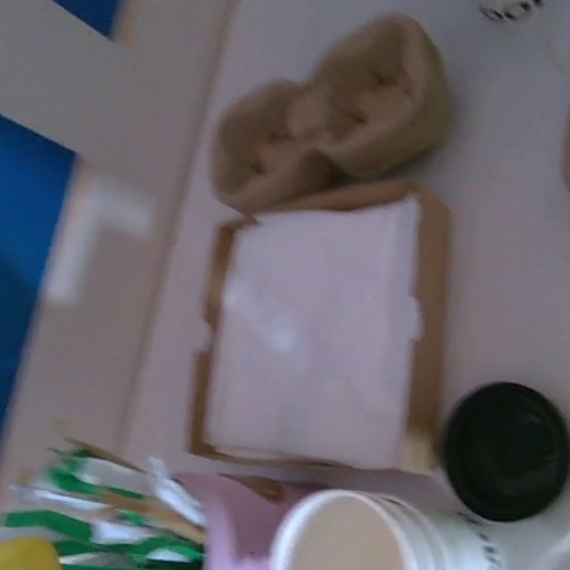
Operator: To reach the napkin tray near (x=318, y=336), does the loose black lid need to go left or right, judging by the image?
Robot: left
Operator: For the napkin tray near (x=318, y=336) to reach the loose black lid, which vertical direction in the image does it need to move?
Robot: down
